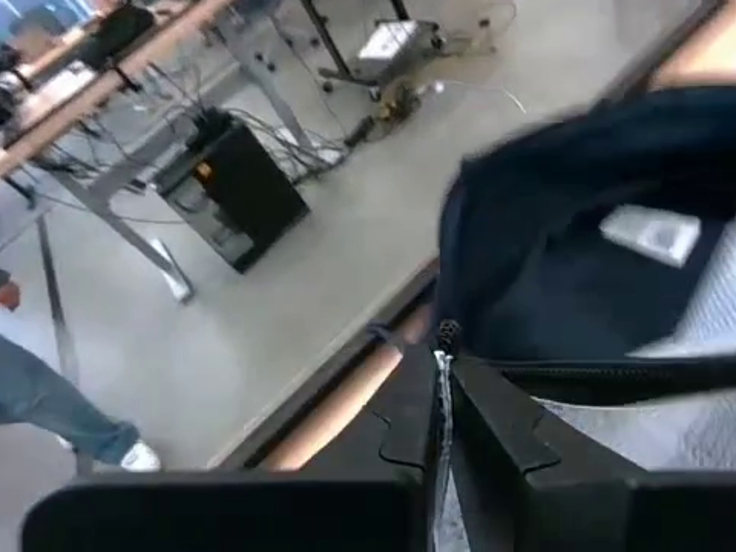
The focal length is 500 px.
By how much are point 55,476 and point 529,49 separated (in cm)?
310.2

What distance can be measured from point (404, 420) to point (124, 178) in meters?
2.750

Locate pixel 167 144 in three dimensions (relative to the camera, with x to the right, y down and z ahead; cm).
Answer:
(-96.8, -63.6, 246.3)

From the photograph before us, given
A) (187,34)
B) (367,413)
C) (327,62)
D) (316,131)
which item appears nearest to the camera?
(367,413)

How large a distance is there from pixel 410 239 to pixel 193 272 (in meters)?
1.327

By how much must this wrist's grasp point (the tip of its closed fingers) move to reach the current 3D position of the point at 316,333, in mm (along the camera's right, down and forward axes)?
(-226, 219, 1965)

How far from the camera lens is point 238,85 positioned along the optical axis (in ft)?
9.078

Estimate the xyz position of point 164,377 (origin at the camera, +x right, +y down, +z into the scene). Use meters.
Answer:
(-0.948, 0.479, 2.367)

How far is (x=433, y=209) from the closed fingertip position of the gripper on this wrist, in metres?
2.120

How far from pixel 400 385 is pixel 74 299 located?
12.193 ft

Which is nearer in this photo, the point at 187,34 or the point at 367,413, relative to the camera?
the point at 367,413

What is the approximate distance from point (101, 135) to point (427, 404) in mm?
2863

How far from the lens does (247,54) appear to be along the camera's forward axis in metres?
2.687

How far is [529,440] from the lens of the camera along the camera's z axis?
0.063 metres

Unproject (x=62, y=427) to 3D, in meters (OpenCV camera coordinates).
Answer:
(-1.136, 0.563, 1.890)

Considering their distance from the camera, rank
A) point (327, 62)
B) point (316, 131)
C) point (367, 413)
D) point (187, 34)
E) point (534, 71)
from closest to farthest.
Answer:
point (367, 413)
point (187, 34)
point (534, 71)
point (316, 131)
point (327, 62)

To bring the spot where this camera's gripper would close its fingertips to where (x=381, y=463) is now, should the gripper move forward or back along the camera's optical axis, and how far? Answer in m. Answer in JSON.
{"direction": "back", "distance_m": 0.051}

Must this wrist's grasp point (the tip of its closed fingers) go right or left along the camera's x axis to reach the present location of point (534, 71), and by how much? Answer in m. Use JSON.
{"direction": "right", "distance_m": 0.825}

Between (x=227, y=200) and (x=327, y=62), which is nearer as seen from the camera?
(x=227, y=200)

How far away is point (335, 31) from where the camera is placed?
380.8 centimetres

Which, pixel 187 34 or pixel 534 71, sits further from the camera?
pixel 534 71

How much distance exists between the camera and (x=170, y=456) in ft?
6.702

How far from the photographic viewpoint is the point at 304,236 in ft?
8.253

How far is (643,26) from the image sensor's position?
227.9 centimetres

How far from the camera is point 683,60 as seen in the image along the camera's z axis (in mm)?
476

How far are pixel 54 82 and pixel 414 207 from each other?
1.645 m

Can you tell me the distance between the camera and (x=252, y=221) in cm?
241.5
